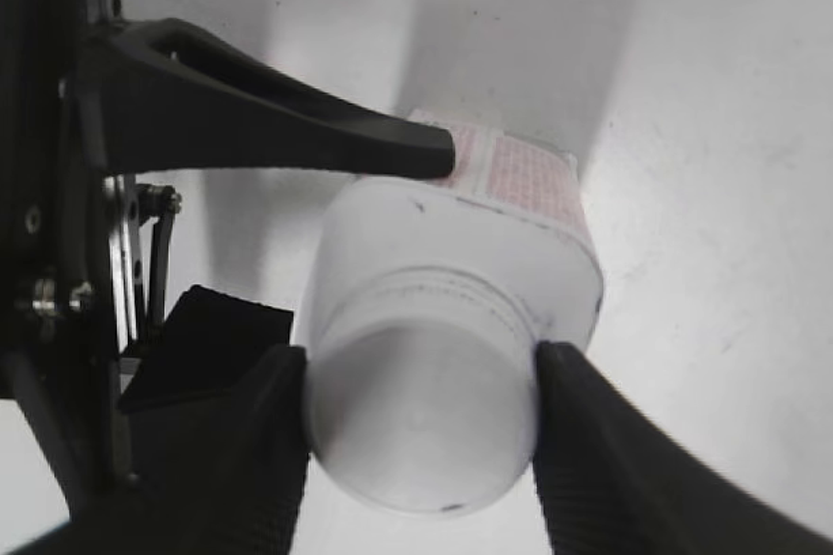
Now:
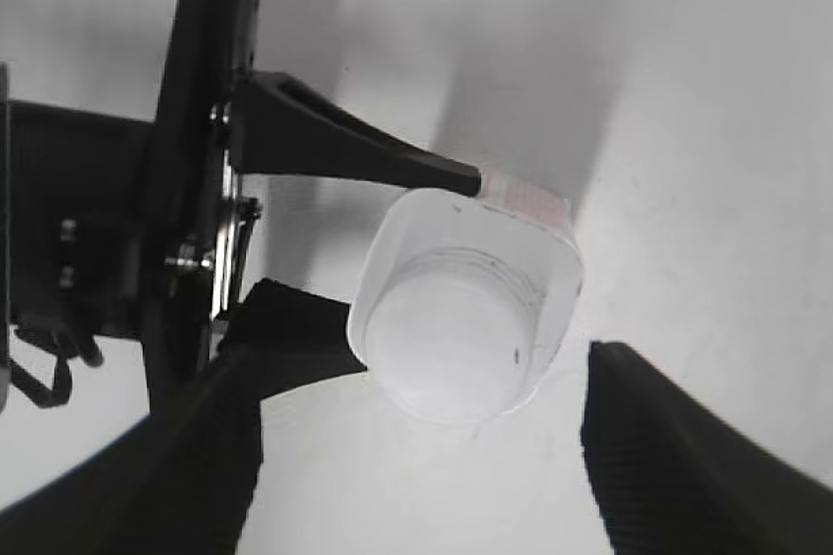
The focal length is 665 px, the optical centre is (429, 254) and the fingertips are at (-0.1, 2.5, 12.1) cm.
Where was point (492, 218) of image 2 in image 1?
[470, 215]
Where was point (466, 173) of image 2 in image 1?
[435, 144]
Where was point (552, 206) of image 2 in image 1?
[553, 177]
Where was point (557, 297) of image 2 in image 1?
[569, 322]
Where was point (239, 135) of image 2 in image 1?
[98, 125]
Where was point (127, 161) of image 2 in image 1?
out of view
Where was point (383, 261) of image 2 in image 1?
[321, 293]
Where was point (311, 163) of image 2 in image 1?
[214, 154]
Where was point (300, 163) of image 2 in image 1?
[197, 156]
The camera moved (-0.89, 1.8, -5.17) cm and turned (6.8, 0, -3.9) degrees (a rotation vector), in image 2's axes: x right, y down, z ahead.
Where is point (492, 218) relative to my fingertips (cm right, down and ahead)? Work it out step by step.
Match in image 1: (470, 215)
Lens distortion: small
Corrected for the turn = (470, 215) rotated by (-6.8, 0, 3.9) degrees = (470, 297)
Parallax in y = 297 − 218 = 79 px
Pixels from centre = 297 − 254 = 43 px
Depth = (focal length × move down − pixels from centre × move ahead) / parallax = (665 × 1.8 − 43 × (-5.17)) / 79 = (1197 − (-222.31)) / 79 = 1419.31 / 79 = 18.0 cm
Right of the camera = (x − centre x) × depth / focal length = (492 − 429) × 18.0 / 665 = 1.7 cm
Down from the camera = (y − centre y) × depth / focal length = (218 − 254) × 18.0 / 665 = -1.0 cm
From the fingertips = (right, down, depth) − fingertips = (1.7, -1.0, 18.0) − (-0.1, 2.5, 12.1) = (1.8, -3.5, 5.9) cm
If I closed now, would that point be between the fingertips? no
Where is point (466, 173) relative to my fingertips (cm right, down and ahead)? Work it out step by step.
Match in image 1: (435, 144)
Lens distortion: small
Corrected for the turn = (435, 144) rotated by (-6.8, 0, 3.9) degrees = (440, 224)
Parallax in y = 224 − 173 = 51 px
Pixels from centre = 224 − 254 = -30 px
Depth = (focal length × move down − pixels from centre × move ahead) / parallax = (665 × 1.8 − (-30) × (-5.17)) / 51 = (1197 − 155.1) / 51 = 1041.9 / 51 = 20.4 cm
Right of the camera = (x − centre x) × depth / focal length = (466 − 429) × 20.4 / 665 = 1.1 cm
Down from the camera = (y − centre y) × depth / focal length = (173 − 254) × 20.4 / 665 = -2.5 cm
From the fingertips = (right, down, depth) − fingertips = (1.1, -2.5, 20.4) − (-0.1, 2.5, 12.1) = (1.2, -5.0, 8.3) cm
If I closed now, would that point be between the fingertips? no
